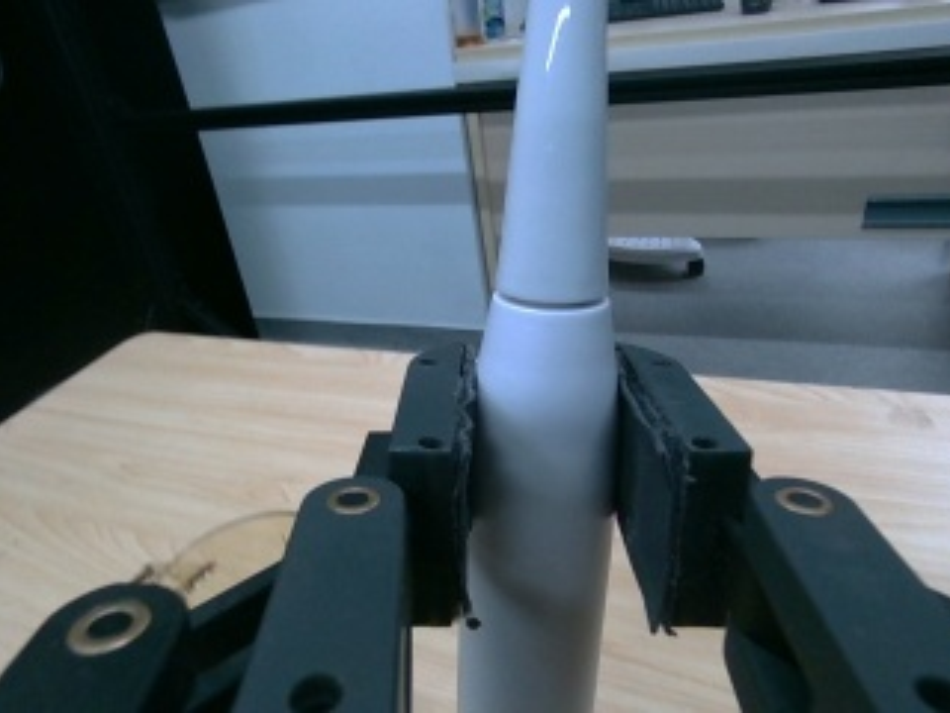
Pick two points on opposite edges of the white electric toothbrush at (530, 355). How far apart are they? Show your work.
Real size ≈ 1.8 cm
Endpoints: (482, 353), (613, 361)
Size in the image = √((613 - 482)² + (361 - 353)²) = 131 px
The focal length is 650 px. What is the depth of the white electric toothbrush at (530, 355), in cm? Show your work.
Depth = focal length × real size / size in the image = 650 × 1.8 / 131 = 8.9 cm
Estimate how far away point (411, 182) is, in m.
1.475
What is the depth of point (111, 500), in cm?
44.6
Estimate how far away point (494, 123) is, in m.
1.354
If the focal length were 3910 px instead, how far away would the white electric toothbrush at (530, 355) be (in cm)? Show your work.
Depth = focal length × real size / size in the image = 3910 × 1.8 / 131 = 53.7 cm
